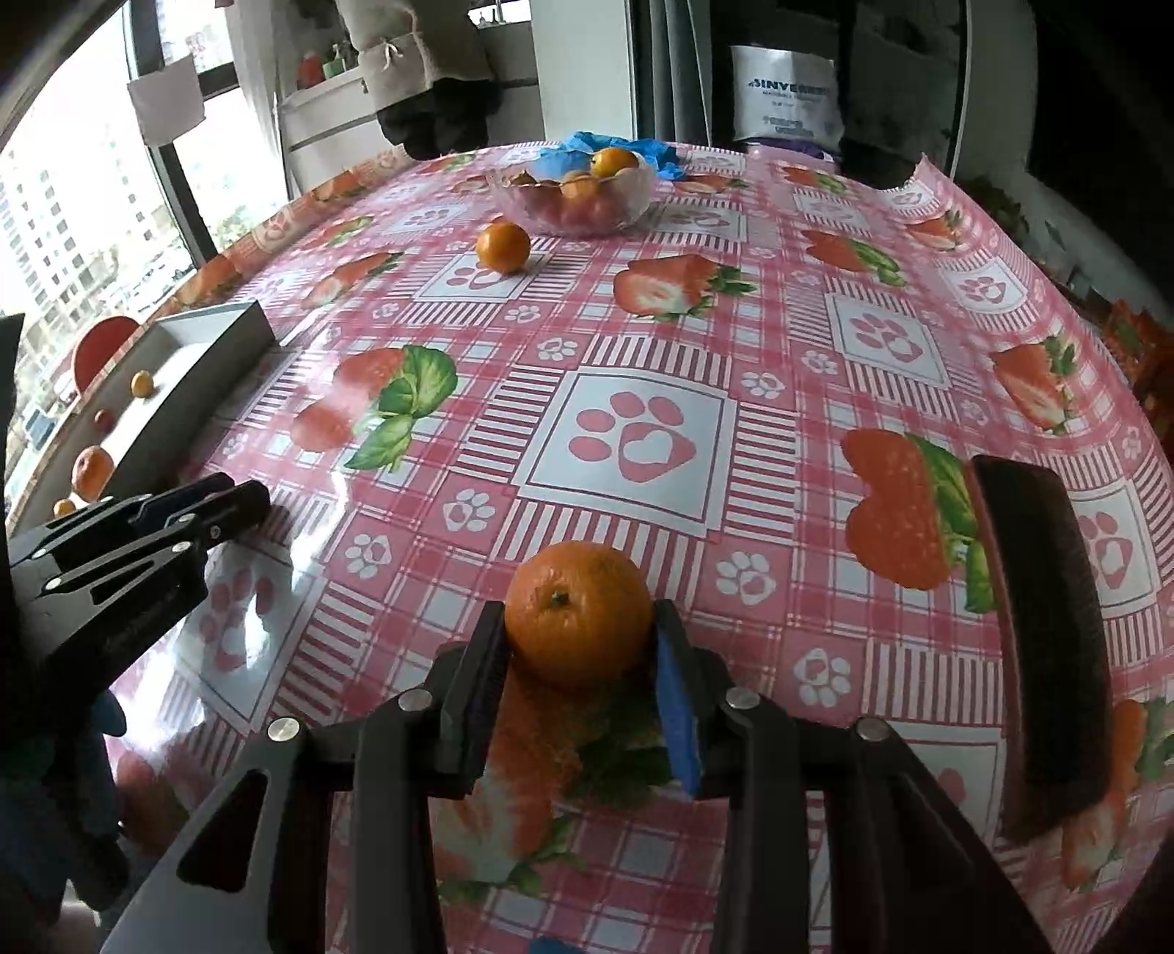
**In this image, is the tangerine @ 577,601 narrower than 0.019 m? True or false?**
false

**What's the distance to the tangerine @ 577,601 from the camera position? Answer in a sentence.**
From the lens, the tangerine @ 577,601 is about 101 mm away.

